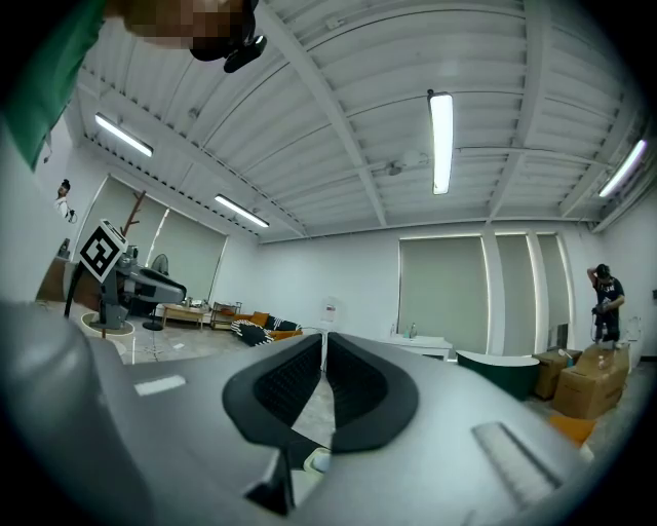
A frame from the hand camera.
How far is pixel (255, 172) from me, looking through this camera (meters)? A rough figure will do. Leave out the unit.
2.09
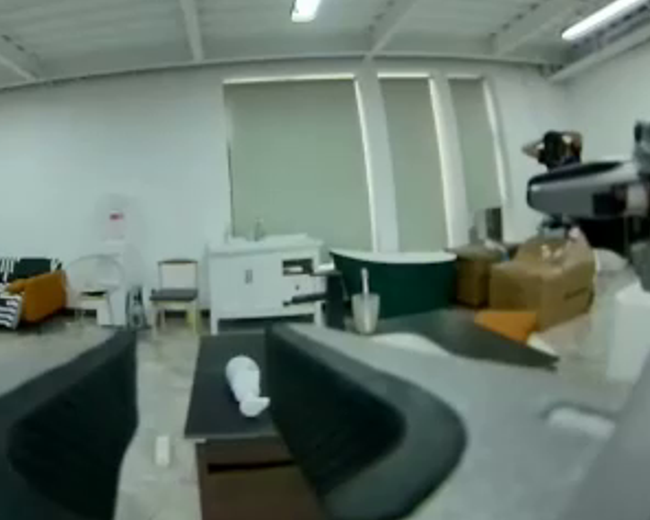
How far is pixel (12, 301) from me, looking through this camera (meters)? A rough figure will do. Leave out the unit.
2.10
